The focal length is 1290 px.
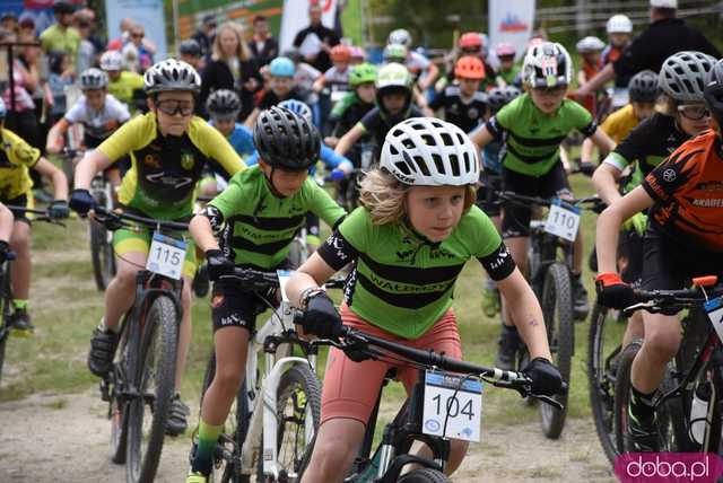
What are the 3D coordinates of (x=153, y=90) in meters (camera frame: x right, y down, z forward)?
(-1.19, -0.86, 7.39)

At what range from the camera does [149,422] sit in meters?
7.07

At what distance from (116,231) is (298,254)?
8.22 feet

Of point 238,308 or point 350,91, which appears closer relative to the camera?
point 238,308

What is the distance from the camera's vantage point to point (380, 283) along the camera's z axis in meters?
4.84

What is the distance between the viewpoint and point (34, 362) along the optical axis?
1020cm

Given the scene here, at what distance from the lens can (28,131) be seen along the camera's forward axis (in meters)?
16.4

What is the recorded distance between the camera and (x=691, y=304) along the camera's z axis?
201 inches

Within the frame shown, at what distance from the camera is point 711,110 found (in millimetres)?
5145

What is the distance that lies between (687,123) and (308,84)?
39.9 feet

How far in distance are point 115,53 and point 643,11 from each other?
19576mm

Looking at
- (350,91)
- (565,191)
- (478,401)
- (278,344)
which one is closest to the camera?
(478,401)

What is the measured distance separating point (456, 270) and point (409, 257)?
0.67ft

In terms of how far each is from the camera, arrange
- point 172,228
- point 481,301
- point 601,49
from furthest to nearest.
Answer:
point 601,49
point 481,301
point 172,228

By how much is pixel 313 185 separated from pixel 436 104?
298 inches

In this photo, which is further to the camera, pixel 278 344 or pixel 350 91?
pixel 350 91

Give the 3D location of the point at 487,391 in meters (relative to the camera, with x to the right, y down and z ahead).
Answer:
(0.87, 1.03, 8.91)

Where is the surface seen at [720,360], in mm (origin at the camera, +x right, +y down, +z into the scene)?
(1415, 470, 5109)

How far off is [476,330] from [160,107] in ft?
14.3

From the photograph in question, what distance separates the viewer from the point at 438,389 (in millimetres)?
4285

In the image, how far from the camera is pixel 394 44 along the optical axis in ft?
62.1

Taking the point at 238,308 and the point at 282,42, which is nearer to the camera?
the point at 238,308

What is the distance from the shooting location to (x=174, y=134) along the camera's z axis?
7582mm
